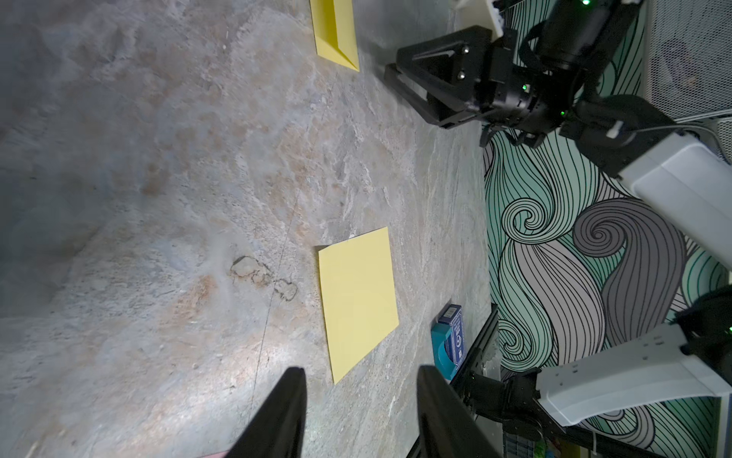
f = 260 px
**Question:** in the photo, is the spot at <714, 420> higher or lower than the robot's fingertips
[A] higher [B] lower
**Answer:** [B]

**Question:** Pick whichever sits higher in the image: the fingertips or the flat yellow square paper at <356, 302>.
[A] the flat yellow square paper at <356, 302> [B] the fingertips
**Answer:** [A]

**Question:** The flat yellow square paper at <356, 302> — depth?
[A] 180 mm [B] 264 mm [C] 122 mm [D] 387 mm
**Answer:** [B]

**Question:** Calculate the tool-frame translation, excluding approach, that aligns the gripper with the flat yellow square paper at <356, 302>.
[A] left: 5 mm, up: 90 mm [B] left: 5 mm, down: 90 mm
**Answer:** [B]

